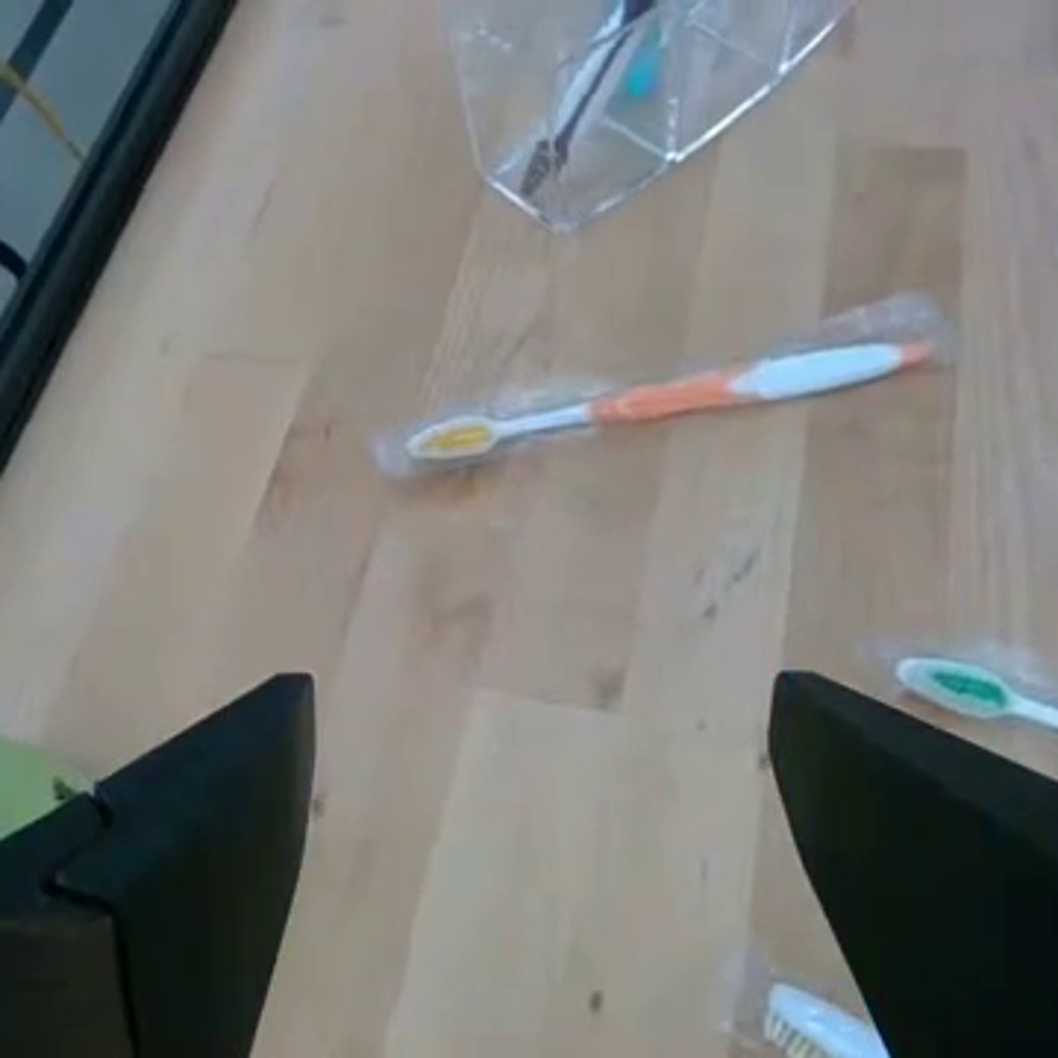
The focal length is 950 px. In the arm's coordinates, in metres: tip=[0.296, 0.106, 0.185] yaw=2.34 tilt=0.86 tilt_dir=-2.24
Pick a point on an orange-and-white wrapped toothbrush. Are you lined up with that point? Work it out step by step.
Orange-and-white wrapped toothbrush: pixel (659, 404)
Spot straight below the gripper: (588, 916)
Gap right in the picture ≈ 0.038 m
Gap up in the picture ≈ 0.170 m
Picture right, in the arm's axes = (cos(yaw), sin(yaw)) = (cos(2.34), sin(2.34)) = (-0.696, 0.718)
Picture up, in the arm's axes = (-sin(yaw), cos(yaw)) = (-0.718, -0.696)
Move = gap right × picture right + gap up × picture up = 0.038 × (-0.696, 0.718) + 0.170 × (-0.718, -0.696) = (-0.149, -0.091) m
New position = tip + move = (0.296, 0.106) + (-0.149, -0.091) = (0.147, 0.015) m
Length of the move = √((-0.149)² + (-0.091)²) = 0.175 m
Lined up (within 0.02 m)? 0.175 ≥ 0.02, so no
